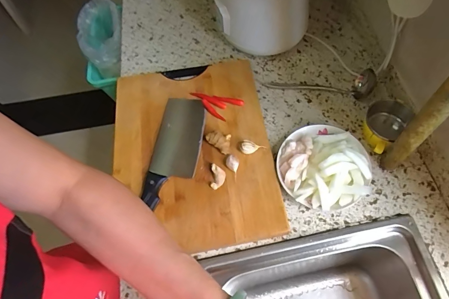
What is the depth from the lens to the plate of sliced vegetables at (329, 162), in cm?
56.7
